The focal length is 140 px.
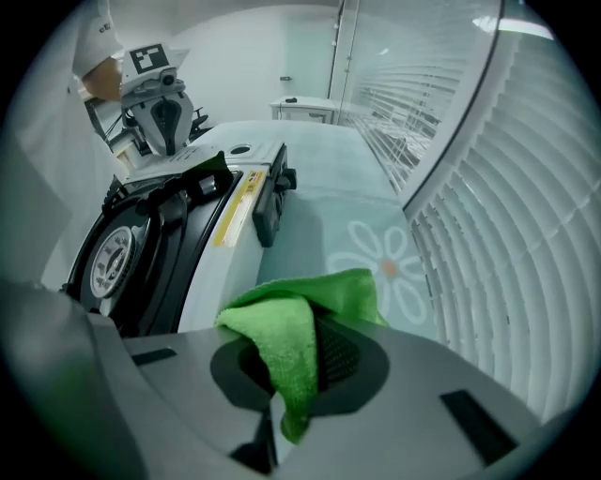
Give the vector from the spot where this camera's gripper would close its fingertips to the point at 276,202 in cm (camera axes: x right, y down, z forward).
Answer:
(-1.9, -9.0, 2.7)

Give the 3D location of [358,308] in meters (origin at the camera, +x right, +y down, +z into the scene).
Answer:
(0.042, 0.053, 0.099)

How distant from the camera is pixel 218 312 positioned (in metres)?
0.063

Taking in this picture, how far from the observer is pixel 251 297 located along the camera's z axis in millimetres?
90

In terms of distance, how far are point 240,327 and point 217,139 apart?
0.536 meters

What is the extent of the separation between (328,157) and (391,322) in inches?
13.63

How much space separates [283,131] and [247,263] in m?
0.477

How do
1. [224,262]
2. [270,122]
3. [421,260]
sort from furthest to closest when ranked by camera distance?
1. [270,122]
2. [421,260]
3. [224,262]

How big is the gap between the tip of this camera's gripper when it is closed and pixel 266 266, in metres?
0.069

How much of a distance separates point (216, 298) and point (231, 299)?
0.027m

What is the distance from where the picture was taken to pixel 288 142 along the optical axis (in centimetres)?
34.7

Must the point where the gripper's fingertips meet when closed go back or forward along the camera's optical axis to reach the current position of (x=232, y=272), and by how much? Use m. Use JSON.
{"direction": "back", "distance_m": 0.030}

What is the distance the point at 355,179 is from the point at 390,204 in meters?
0.086

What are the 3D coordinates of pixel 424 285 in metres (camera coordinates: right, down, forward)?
(0.169, 0.063, 0.155)

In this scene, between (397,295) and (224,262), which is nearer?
(224,262)

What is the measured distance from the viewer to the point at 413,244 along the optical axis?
190 millimetres

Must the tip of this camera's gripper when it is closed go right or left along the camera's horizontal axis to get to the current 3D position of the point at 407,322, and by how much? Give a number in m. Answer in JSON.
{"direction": "right", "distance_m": 0.130}

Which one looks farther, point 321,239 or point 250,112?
point 250,112

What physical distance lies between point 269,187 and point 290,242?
8.2cm

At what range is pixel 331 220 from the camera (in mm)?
202

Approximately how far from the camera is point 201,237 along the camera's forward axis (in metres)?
0.079

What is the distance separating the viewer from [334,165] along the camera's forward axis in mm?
289

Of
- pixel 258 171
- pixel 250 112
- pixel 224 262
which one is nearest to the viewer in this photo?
pixel 224 262

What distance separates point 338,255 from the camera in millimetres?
174

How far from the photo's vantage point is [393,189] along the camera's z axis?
26.0cm

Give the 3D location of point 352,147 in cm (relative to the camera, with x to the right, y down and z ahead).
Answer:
(14.5, -27.0, 35.7)
